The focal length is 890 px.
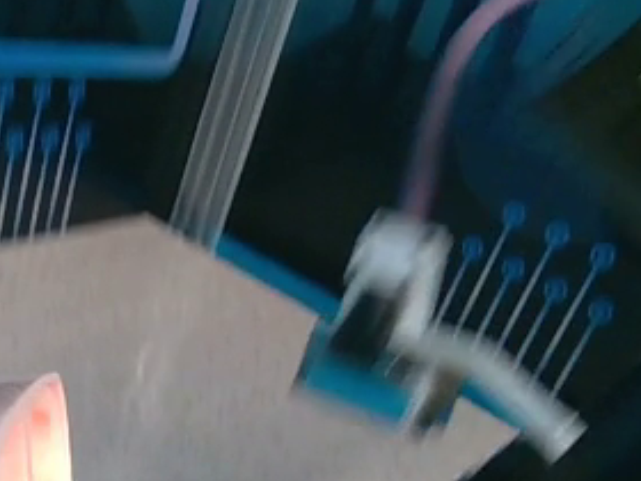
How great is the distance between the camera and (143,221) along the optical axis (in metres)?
0.830

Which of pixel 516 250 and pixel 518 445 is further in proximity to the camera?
pixel 516 250

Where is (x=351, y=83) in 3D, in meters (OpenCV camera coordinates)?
(0.023, -0.132, 0.804)

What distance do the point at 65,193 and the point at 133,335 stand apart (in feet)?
0.552

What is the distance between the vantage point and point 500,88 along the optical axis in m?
0.744

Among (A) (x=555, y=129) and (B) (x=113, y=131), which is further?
(B) (x=113, y=131)

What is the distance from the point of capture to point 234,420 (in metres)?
0.566

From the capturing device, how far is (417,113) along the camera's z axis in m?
0.779

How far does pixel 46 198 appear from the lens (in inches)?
27.82

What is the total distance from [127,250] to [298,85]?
8.55 inches

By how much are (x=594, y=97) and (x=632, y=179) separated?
0.83 inches

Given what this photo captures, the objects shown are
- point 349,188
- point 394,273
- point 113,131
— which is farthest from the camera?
point 349,188

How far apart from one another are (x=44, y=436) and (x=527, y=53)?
692mm

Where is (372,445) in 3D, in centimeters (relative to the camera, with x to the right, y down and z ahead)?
(3.4, 13.7, 59.7)

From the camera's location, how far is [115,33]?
69.8 centimetres

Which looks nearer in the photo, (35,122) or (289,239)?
(35,122)

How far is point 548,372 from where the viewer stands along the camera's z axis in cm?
74.9

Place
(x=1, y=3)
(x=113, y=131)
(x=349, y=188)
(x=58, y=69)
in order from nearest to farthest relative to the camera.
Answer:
(x=1, y=3)
(x=58, y=69)
(x=113, y=131)
(x=349, y=188)

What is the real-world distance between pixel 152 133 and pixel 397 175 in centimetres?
21.5

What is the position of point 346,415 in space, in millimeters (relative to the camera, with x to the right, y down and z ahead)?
(18, 122, 621)

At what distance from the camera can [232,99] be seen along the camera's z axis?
83.5 centimetres

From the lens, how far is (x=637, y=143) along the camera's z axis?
20.6cm

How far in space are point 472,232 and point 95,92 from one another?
1.070 feet
